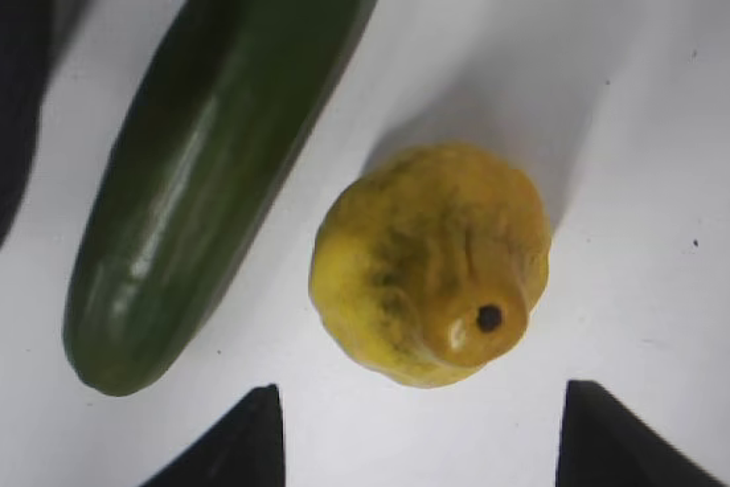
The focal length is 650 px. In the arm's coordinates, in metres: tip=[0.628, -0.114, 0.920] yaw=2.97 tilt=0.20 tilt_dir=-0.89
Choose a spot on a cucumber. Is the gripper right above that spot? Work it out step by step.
Cucumber: pixel (199, 185)
Going straight down, the gripper lands at: (438, 360)
Offset right in the picture: about -0.079 m
Offset up in the picture: about 0.033 m
Picture right, in the arm's axes = (cos(yaw), sin(yaw)) = (cos(2.97), sin(2.97)) = (-0.985, 0.171)
Picture up, in the arm's axes = (-sin(yaw), cos(yaw)) = (-0.171, -0.985)
Move = offset right * picture right + offset up * picture up = -0.079 * (-0.985, 0.171) + 0.033 * (-0.171, -0.985) = (0.072, -0.046) m
Target = tip + move = (0.628, -0.114) + (0.072, -0.046) = (0.700, -0.160) m
Length of the move = sqrt(0.072^2 + (-0.046)^2) = 0.085 m
Lined up (within 0.02 m)? 0.085 >= 0.02, so no
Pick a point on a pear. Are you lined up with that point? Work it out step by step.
Pear: pixel (430, 265)
Going straight down, the gripper lands at: (438, 360)
Offset right in the picture: about -0.003 m
Offset up in the picture: about 0.020 m
Picture right, in the arm's axes = (cos(yaw), sin(yaw)) = (cos(2.97), sin(2.97)) = (-0.985, 0.171)
Picture up, in the arm's axes = (-sin(yaw), cos(yaw)) = (-0.171, -0.985)
Move = offset right * picture right + offset up * picture up = -0.003 * (-0.985, 0.171) + 0.020 * (-0.171, -0.985) = (0.000, -0.020) m
Target = tip + move = (0.628, -0.114) + (0.000, -0.020) = (0.628, -0.134) m
Length of the move = sqrt(0.000^2 + (-0.020)^2) = 0.02000 m
Lined up (within 0.02 m)? 0.02000 >= 0.02, so no
